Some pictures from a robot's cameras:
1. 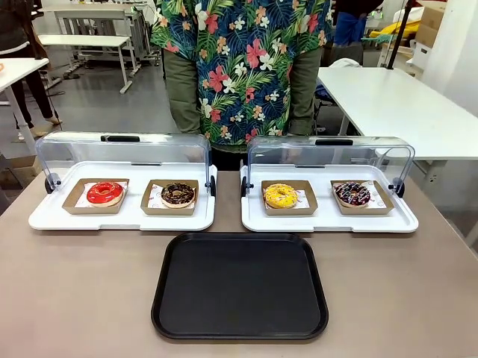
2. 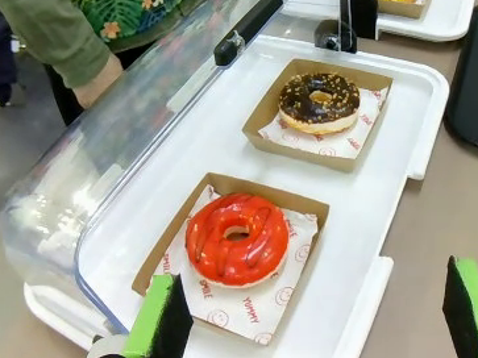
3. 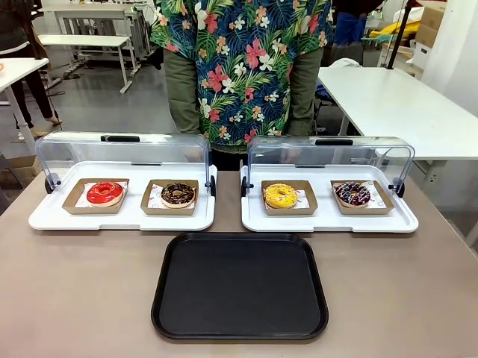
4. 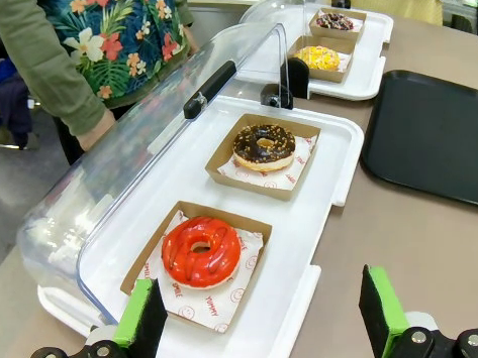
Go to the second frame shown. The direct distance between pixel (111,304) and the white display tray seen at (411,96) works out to 41.4 centimeters.
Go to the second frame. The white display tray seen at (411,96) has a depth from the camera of 55.0 centimeters.
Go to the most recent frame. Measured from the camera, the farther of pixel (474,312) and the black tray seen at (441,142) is the black tray seen at (441,142).
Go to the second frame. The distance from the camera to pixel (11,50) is 207.4 centimeters.
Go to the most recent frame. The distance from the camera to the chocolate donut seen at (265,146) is 55.2 centimeters.
